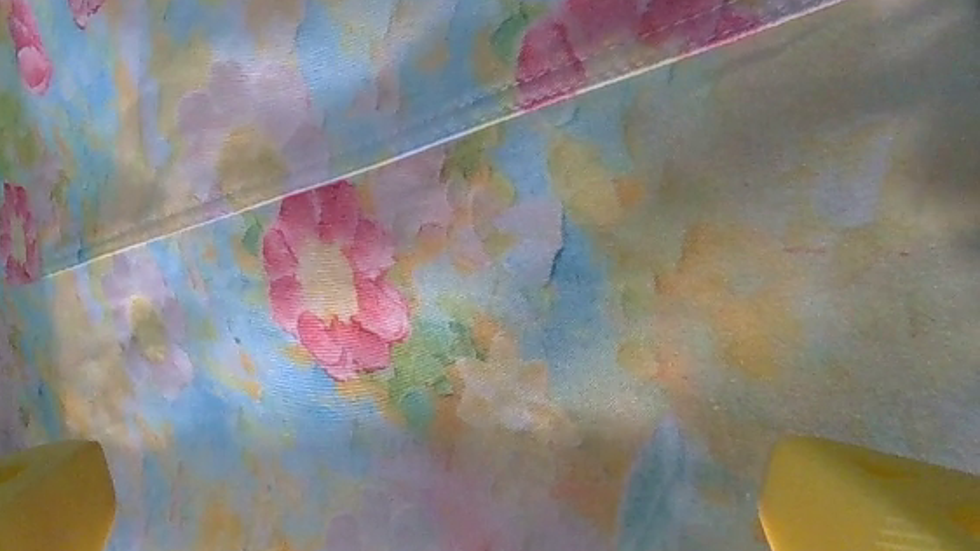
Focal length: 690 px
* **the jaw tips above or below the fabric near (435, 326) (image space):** below
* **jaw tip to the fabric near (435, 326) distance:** 57 millimeters
